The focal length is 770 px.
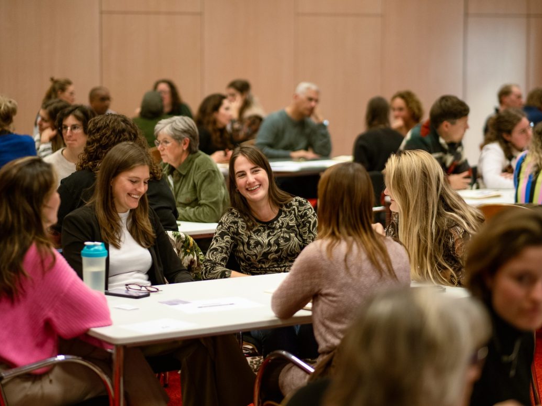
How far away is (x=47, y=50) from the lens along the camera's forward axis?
9731mm

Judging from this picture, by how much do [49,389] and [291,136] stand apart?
5.82 m

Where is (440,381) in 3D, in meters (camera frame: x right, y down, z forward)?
(0.26, 0.27, 1.17)

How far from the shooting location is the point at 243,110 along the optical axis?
9515 millimetres

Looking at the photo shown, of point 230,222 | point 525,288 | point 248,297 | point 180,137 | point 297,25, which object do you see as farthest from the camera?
point 297,25

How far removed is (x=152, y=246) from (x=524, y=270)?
6.60 feet

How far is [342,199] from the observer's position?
254cm

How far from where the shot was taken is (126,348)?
2828mm

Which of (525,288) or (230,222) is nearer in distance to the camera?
(525,288)

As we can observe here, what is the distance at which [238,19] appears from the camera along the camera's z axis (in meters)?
10.3

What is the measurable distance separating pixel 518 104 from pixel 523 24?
8.38 ft

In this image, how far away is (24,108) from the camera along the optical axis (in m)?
9.74

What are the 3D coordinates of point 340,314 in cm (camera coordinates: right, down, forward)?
(23, 36, 252)

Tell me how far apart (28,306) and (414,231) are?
5.23ft

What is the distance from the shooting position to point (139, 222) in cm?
337

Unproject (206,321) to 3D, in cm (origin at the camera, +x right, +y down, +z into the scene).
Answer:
(-22, 41, 267)

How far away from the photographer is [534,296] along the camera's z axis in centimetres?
169

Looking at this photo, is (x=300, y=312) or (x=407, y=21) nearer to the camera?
(x=300, y=312)

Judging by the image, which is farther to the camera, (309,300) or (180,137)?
(180,137)

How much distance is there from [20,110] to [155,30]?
201 centimetres

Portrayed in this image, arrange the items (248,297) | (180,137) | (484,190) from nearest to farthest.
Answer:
1. (248,297)
2. (180,137)
3. (484,190)

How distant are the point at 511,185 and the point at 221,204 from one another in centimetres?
263

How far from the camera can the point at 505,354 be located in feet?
5.93
